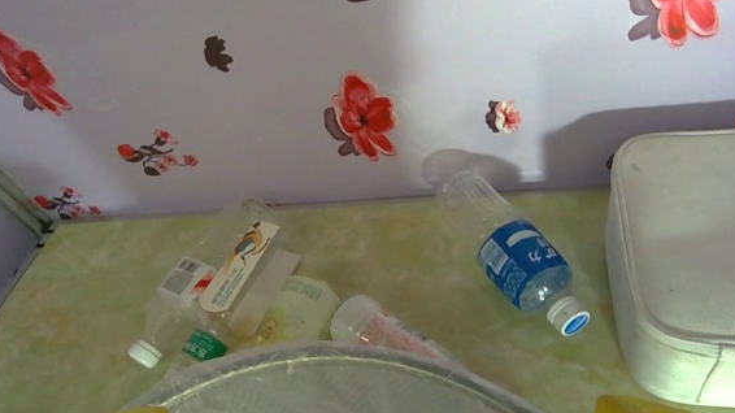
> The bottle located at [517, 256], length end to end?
~21 centimeters
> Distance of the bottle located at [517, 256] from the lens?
~47 centimeters
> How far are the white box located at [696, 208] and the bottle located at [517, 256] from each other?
~15 centimeters
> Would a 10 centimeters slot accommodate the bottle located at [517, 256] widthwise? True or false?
true
